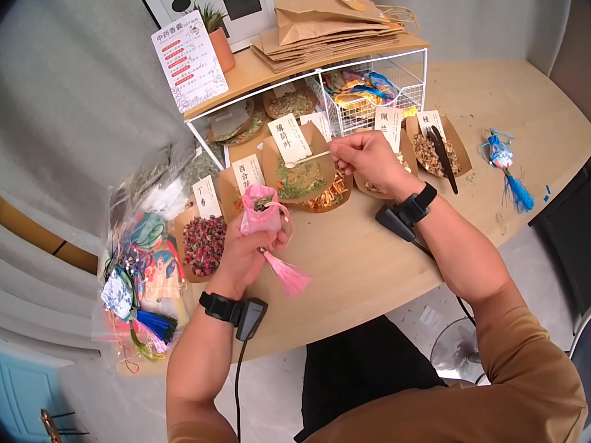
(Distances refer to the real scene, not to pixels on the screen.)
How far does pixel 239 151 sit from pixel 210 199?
0.134 metres

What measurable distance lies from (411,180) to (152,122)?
623mm

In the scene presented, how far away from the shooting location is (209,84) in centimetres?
34.1

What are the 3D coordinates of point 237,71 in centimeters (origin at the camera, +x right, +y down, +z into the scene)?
(-12.3, -30.9, 40.7)

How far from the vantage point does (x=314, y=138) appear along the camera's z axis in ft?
1.442

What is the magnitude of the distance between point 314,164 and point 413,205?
0.661 ft

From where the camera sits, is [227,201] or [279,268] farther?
[227,201]

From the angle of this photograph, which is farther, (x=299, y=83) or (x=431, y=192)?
(x=299, y=83)

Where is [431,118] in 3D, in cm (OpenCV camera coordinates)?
(30.2, -22.9, 42.7)

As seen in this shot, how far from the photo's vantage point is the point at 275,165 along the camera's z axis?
447 millimetres

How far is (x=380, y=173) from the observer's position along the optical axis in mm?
309

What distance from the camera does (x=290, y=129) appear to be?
44.6 cm

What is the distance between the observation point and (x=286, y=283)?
0.376m

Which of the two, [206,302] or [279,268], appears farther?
[279,268]

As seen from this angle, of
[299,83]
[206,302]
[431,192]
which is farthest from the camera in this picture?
[299,83]

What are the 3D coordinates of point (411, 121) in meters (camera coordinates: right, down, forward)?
(0.250, -0.218, 0.439)

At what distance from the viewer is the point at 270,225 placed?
333 millimetres

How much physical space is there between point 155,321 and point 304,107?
558 mm

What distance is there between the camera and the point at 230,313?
0.330 meters

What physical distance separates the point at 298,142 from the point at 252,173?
0.366ft

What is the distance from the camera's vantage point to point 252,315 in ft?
1.081

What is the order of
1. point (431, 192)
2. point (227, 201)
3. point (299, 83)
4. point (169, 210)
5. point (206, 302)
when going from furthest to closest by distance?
point (299, 83)
point (169, 210)
point (227, 201)
point (206, 302)
point (431, 192)

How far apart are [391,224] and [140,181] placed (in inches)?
22.64
